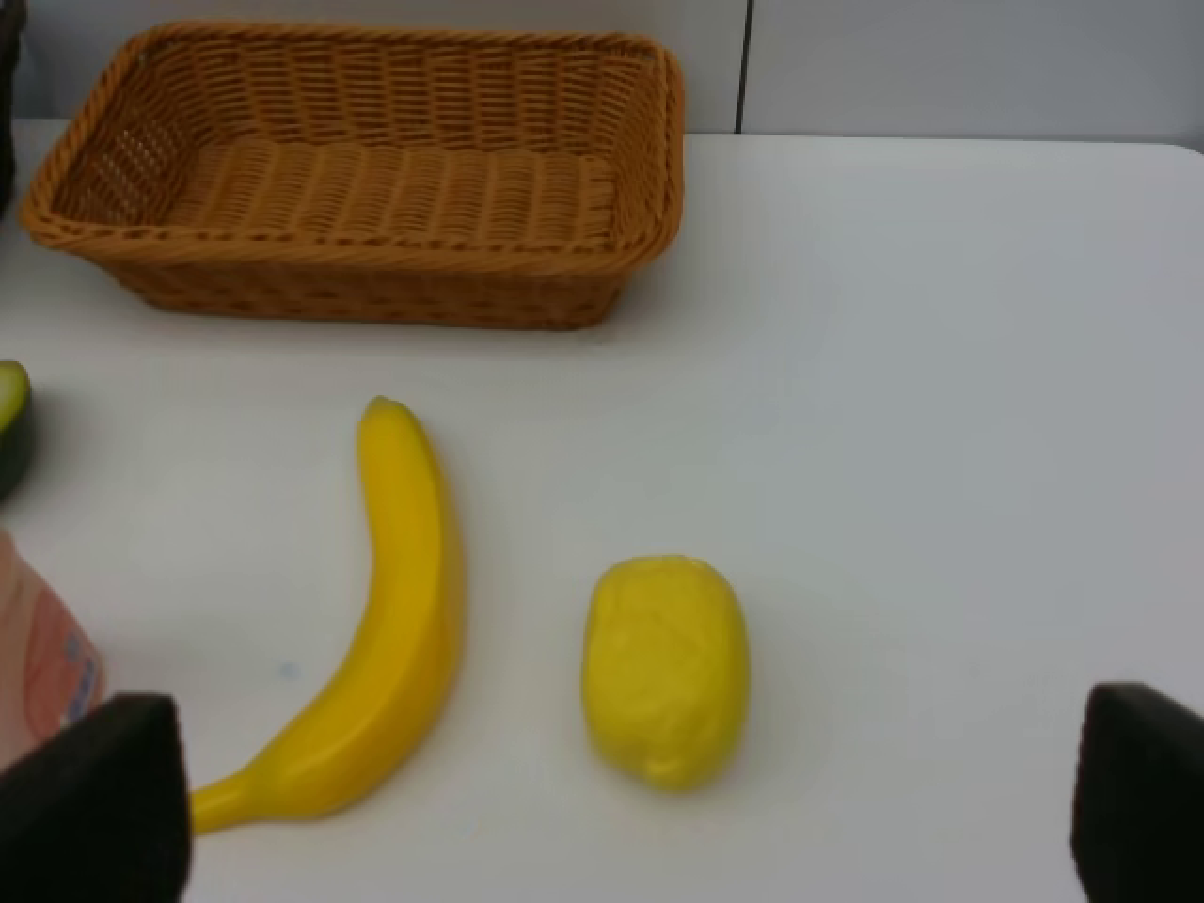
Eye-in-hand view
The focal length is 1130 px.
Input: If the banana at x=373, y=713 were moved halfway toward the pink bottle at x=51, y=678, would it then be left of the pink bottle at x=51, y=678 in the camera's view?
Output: No.
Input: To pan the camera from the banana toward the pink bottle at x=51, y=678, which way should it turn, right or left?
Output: Left.
